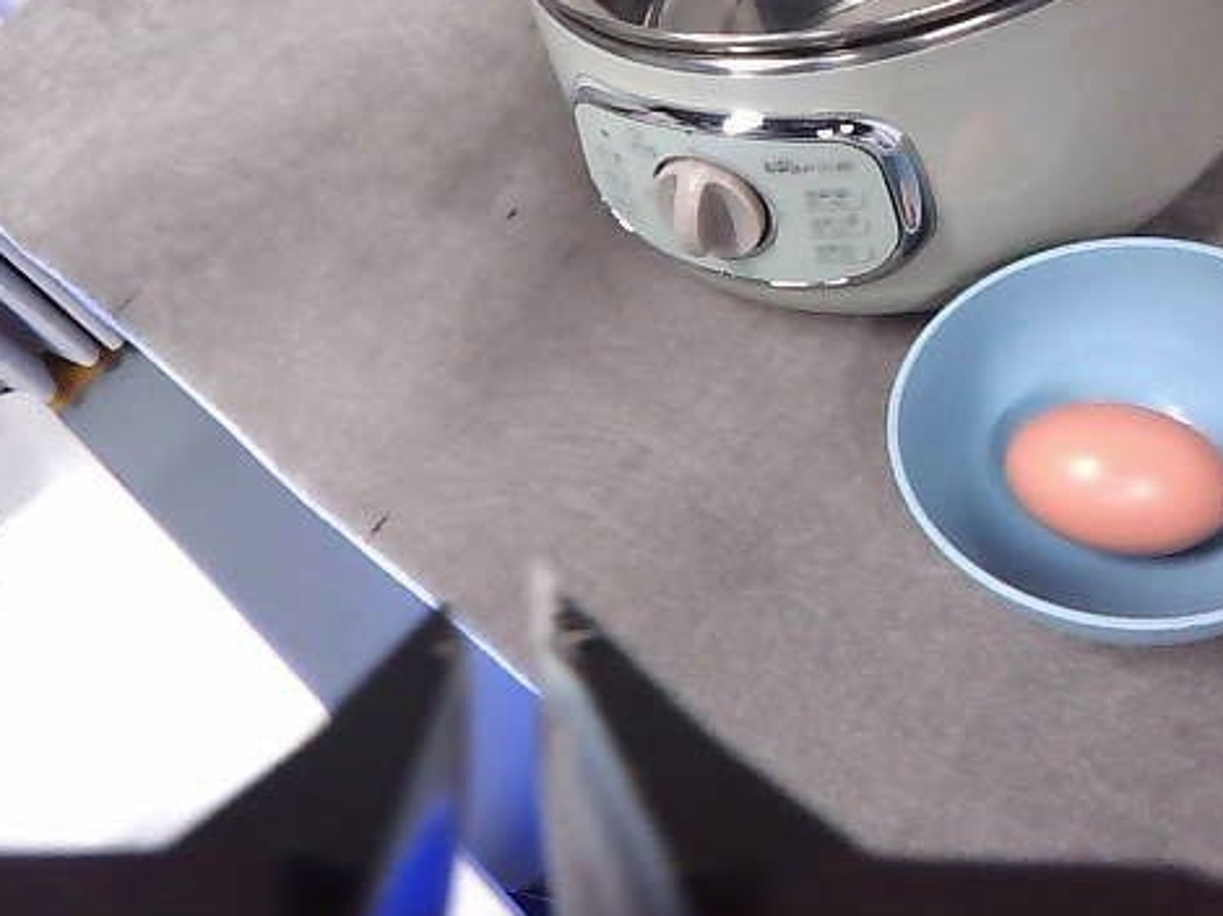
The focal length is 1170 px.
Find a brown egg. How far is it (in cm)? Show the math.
Pixel: (1117, 477)
Opposite edges: (1105, 551), (1134, 406)
Size in pixels = √((1134 − 1105)² + (551 − 406)²) = 148 px
Physical size ≈ 4.2 cm
Distance from the camera = focal length × physical size / size in pixels = 1170 × 4.2 / 148 = 33.2 cm
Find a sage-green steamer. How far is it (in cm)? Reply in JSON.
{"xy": [1034, 167], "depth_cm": 33.5}
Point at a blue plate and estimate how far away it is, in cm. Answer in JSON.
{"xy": [1008, 365], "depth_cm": 36.1}
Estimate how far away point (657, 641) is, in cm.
38.7
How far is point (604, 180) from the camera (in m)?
0.400
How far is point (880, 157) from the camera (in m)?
0.327
